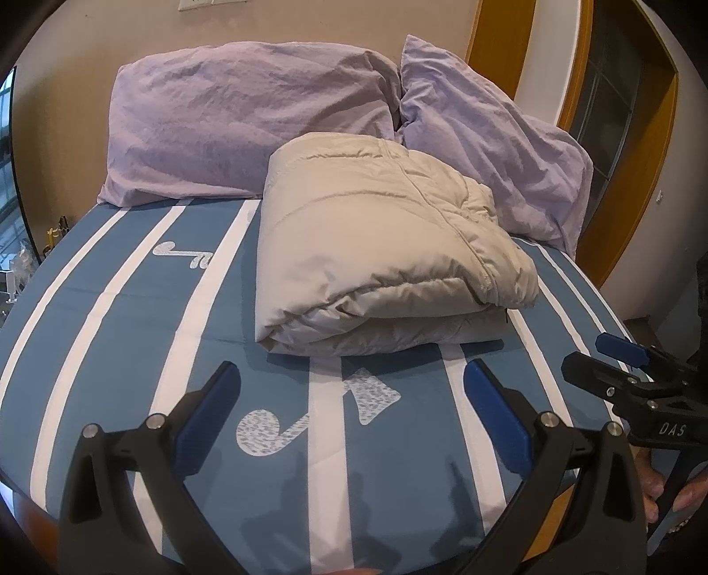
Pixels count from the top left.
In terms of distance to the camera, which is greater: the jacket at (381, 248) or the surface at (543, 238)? Farther: the surface at (543, 238)
